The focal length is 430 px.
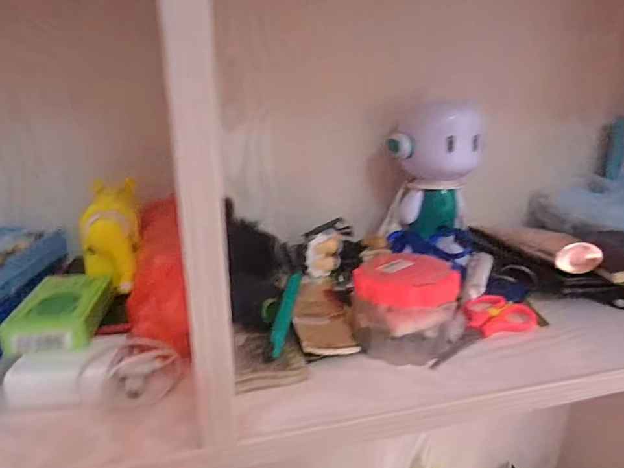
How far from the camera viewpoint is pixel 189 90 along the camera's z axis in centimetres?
18.0

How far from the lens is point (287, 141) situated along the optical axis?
588mm

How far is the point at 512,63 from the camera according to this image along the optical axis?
1.768 feet

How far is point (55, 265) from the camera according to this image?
0.384 m

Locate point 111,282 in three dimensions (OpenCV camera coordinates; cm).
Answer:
(-14.7, 3.6, 31.8)

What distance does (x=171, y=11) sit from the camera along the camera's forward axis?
16.8 cm

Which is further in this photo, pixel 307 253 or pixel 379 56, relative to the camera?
pixel 379 56

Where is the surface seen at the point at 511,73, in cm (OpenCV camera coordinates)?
(24.9, -20.0, 54.0)

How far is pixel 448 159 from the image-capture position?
433mm

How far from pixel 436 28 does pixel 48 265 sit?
1.669 ft

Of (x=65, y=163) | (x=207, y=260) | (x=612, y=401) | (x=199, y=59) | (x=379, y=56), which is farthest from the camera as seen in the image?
(x=612, y=401)

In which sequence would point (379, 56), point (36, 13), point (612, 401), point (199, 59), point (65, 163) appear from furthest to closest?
1. point (612, 401)
2. point (379, 56)
3. point (65, 163)
4. point (36, 13)
5. point (199, 59)

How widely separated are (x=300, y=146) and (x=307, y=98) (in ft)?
0.216

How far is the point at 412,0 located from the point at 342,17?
0.292 feet

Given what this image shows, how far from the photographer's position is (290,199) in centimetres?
58.3

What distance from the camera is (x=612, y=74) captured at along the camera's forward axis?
1.690 feet

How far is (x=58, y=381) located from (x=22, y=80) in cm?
27.6

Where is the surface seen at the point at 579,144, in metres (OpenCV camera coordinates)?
(0.338, -0.113, 0.547)

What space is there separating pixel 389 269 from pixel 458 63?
37.6 cm

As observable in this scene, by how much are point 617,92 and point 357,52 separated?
1.056 ft

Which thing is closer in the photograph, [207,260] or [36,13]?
[207,260]

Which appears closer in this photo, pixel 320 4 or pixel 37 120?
pixel 37 120

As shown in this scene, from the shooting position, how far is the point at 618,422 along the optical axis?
0.750 metres
